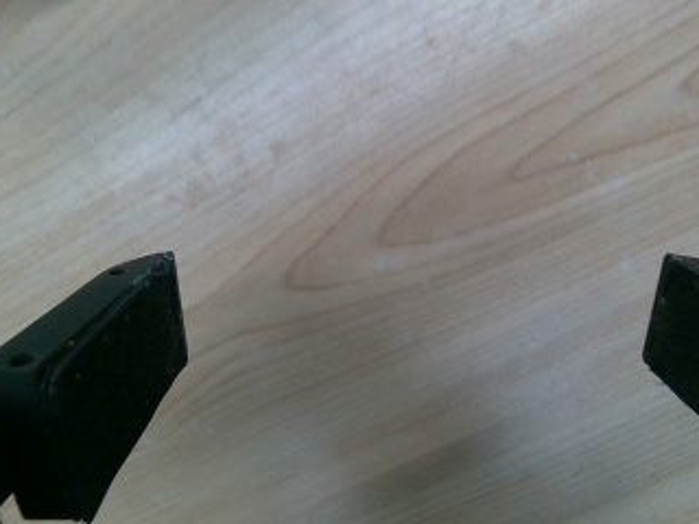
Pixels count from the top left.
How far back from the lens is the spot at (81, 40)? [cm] Depth: 12.7 cm.
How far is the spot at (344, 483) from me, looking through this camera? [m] Its depth is about 0.139 m.
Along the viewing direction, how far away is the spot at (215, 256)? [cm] Its depth is about 13.3 cm.
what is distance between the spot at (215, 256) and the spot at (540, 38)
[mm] approx 104 mm
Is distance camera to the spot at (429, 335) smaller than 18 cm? yes
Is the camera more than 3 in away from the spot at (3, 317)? yes
